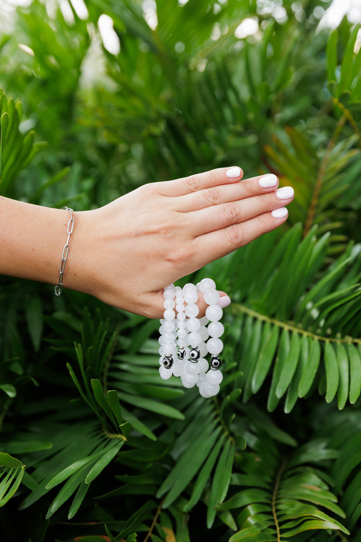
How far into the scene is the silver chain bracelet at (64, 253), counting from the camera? 34.8 cm
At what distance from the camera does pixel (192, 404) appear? 42.6 cm
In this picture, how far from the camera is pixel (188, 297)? 35.0 cm
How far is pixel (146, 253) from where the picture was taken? 35.0 cm
